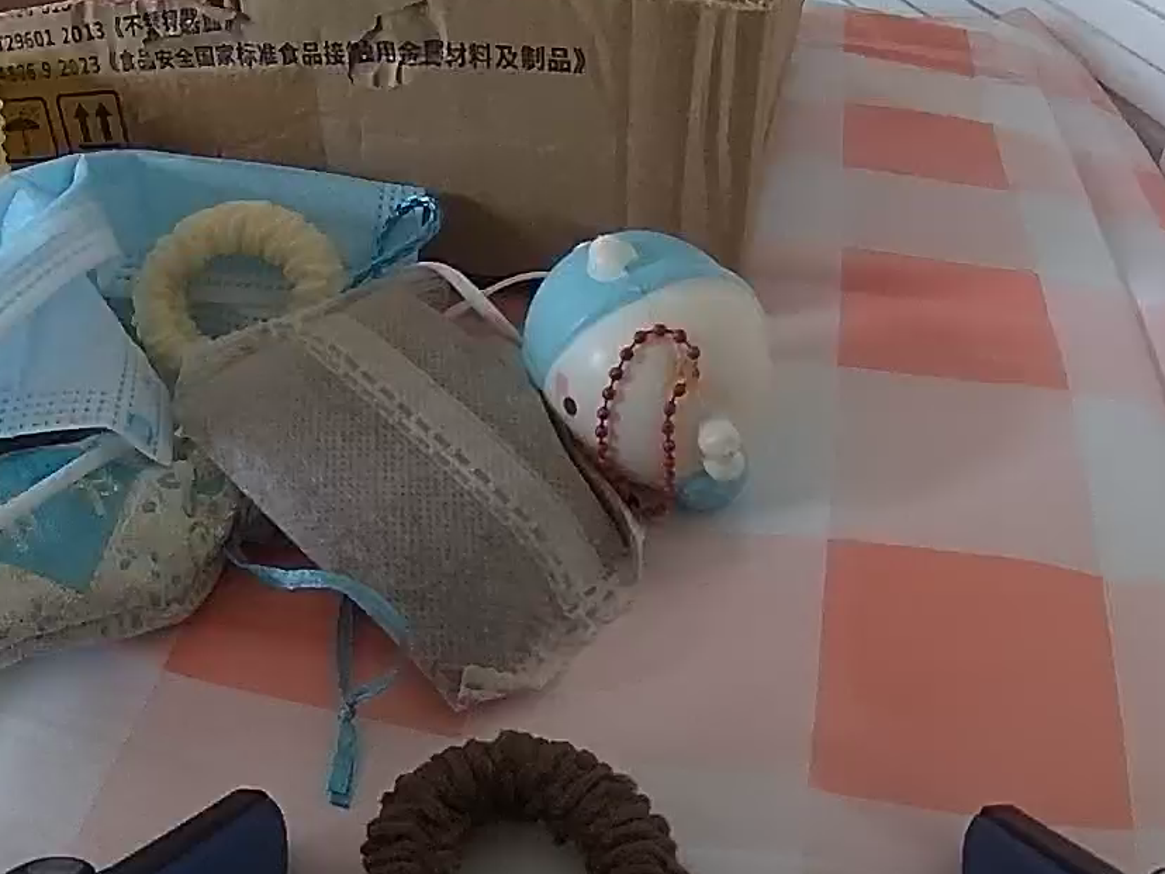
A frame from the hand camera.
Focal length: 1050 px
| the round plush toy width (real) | 1.8 inches |
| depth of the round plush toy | 6.9 inches |
